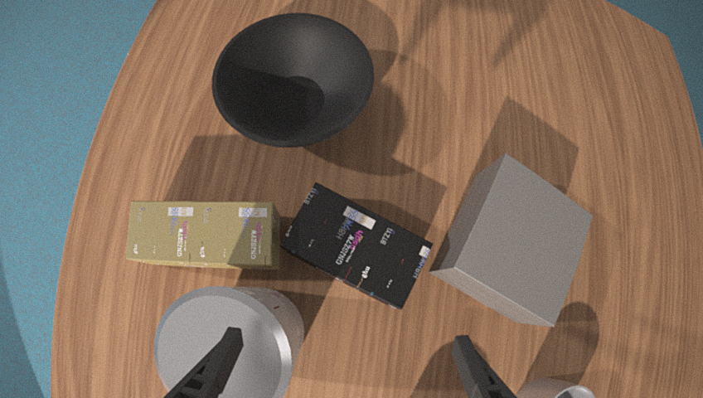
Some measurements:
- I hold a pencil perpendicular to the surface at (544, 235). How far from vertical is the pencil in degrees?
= 0
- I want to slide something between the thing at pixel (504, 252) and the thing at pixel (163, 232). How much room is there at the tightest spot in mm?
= 117
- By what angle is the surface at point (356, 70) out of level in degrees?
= 57
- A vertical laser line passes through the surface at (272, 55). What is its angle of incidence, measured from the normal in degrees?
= 47
